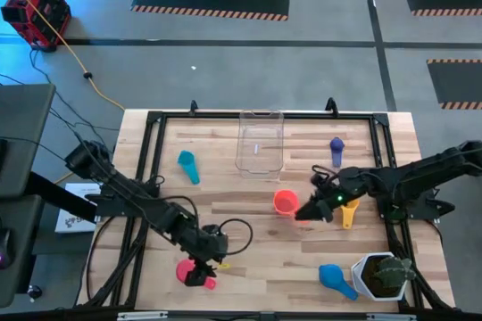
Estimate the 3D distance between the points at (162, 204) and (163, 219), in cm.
3.5
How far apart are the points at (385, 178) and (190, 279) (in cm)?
56.5
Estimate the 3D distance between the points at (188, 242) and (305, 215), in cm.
31.9
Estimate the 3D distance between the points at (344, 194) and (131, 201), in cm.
53.8
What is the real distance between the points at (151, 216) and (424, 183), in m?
0.76
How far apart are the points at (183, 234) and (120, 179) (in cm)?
19.1
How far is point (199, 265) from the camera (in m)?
0.75
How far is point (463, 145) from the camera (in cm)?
70.3
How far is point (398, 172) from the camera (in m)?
0.74
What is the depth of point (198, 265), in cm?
74.4
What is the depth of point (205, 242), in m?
0.65
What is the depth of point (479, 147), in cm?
70.6
